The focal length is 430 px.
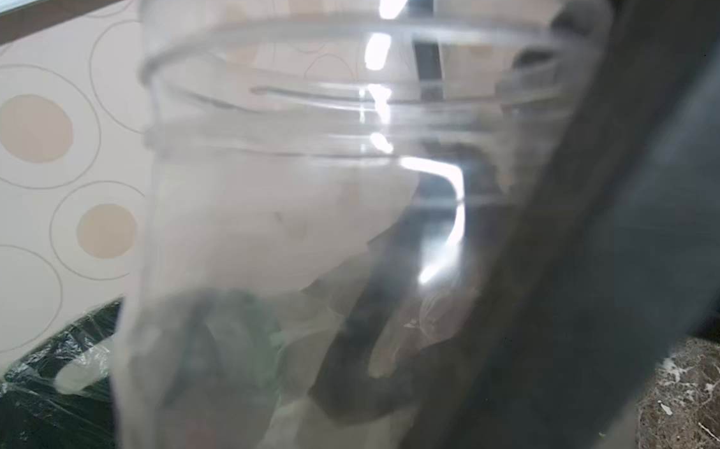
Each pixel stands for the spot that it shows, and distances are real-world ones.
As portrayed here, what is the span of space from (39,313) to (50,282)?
1.27 inches

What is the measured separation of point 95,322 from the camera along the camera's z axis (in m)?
0.287

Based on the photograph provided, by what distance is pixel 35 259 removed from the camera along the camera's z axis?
447 mm

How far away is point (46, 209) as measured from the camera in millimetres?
446

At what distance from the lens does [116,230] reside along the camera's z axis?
1.621ft

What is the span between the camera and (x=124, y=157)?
1.591 ft

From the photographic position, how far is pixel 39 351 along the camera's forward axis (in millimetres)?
270

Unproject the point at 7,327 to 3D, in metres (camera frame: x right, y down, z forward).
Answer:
(-0.351, 0.098, 0.442)

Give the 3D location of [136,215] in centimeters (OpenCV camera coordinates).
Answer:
(-25.3, -0.7, 50.6)

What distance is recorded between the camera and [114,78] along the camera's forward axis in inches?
18.28

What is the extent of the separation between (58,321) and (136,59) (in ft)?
0.897

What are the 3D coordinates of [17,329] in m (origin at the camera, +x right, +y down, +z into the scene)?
(-0.345, 0.102, 0.447)

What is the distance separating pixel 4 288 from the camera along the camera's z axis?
434 millimetres

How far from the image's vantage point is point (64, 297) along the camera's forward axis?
471 millimetres
